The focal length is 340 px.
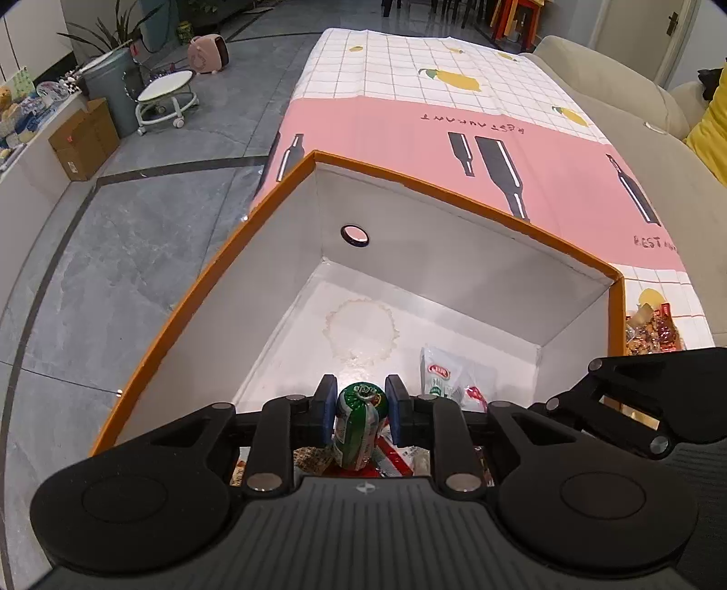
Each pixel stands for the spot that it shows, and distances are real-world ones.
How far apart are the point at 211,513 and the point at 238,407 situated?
0.194m

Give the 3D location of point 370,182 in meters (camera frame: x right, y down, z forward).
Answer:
(0.003, -0.076, 0.202)

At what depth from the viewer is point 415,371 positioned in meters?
0.249

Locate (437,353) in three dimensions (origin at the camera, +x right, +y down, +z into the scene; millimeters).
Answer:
(53, 37, 248)

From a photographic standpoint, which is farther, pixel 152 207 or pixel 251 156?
pixel 251 156

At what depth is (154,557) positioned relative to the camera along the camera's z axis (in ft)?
0.112

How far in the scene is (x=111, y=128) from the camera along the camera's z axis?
38.43 inches

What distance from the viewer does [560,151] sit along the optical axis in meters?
0.424

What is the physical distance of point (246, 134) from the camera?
1.059 metres

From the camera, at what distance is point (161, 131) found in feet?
3.577

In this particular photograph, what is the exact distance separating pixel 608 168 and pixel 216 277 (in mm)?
585

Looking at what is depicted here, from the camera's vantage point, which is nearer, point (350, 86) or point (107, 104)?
point (350, 86)

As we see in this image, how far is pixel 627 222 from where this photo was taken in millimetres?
360

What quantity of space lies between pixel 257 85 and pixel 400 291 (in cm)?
151.4

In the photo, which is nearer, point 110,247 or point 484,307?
point 484,307

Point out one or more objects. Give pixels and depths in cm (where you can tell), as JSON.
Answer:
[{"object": "beige sofa", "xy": [636, 90]}, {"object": "small green wrapped snack", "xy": [359, 422], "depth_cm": 12.5}]

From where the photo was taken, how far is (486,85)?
1.709 ft

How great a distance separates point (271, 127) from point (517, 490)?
50.66 inches
